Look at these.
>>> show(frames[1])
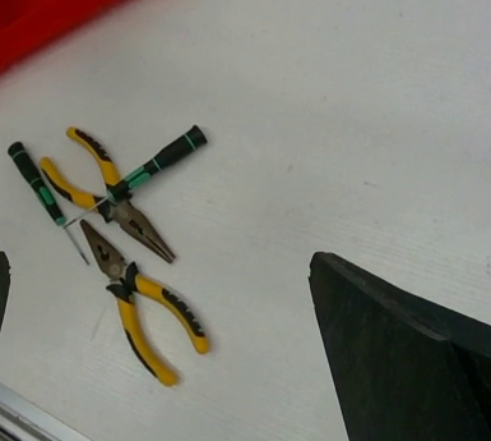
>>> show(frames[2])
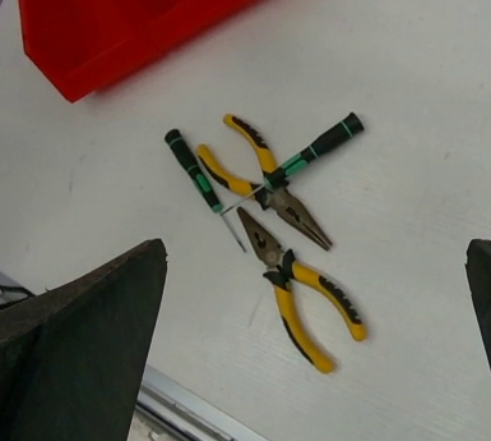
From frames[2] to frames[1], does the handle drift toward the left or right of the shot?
left
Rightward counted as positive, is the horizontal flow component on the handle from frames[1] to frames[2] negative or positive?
positive
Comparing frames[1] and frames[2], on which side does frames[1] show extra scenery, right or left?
right
